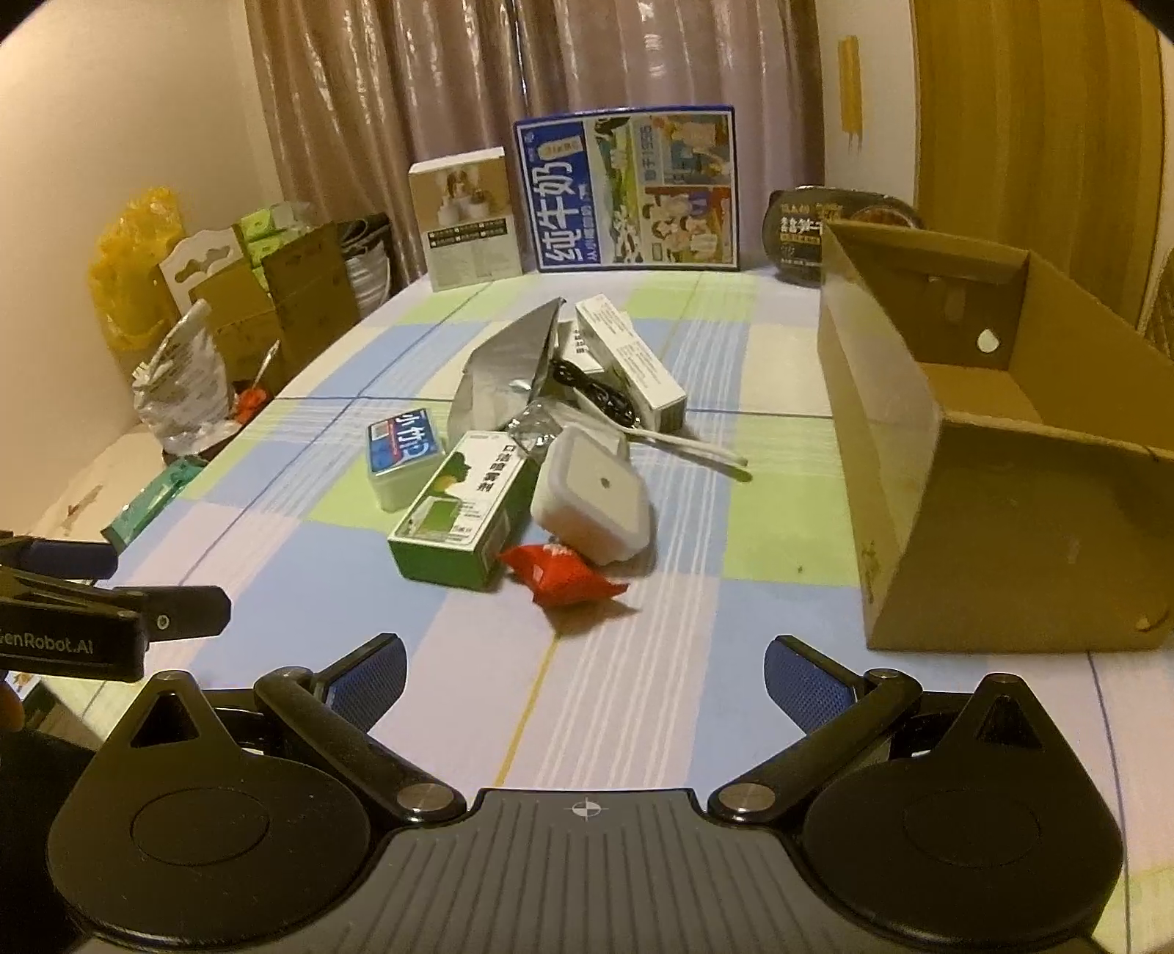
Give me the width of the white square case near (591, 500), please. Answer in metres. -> About 0.070 metres.
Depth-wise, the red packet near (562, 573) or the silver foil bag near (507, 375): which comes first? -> The red packet.
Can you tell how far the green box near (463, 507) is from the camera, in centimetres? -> About 30.8 centimetres.
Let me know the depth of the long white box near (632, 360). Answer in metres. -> About 0.385 metres.
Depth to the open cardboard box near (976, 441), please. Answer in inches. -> About 6.1 inches.
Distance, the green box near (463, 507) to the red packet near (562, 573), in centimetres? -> About 8.0 centimetres.
